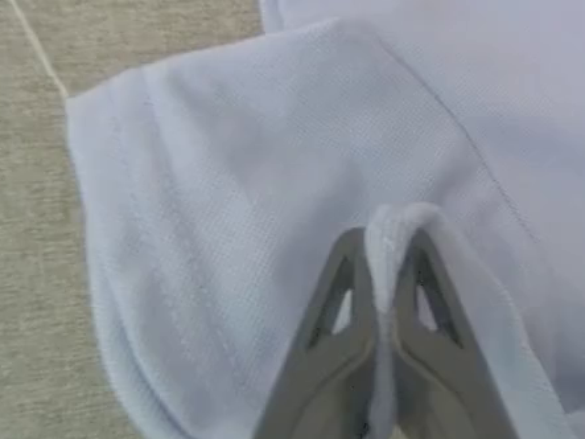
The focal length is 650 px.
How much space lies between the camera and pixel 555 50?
0.17 metres

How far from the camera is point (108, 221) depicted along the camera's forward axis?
0.14 meters

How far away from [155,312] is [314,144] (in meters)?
0.05

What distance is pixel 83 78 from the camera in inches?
6.63

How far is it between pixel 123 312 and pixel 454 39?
0.346 ft

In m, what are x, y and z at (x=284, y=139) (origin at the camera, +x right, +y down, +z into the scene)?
(-0.002, -0.018, 0.147)

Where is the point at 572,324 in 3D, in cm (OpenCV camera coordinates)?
(6.8, 2.7, 15.6)

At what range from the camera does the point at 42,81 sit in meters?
0.17

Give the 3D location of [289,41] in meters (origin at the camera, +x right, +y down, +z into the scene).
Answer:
(-0.001, -0.041, 0.150)

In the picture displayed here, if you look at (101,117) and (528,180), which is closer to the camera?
(101,117)

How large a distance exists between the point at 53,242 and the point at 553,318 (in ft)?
0.39

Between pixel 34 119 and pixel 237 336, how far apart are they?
7.9 cm

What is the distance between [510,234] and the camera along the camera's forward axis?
156mm

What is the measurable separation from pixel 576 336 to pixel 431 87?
0.237 feet

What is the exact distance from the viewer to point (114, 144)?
0.14 m

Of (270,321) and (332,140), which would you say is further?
(332,140)

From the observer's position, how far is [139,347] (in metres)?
0.13

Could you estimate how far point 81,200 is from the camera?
0.540 ft

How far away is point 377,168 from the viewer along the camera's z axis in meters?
0.15

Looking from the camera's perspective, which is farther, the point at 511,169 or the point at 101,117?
the point at 511,169

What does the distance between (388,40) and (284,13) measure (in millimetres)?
28
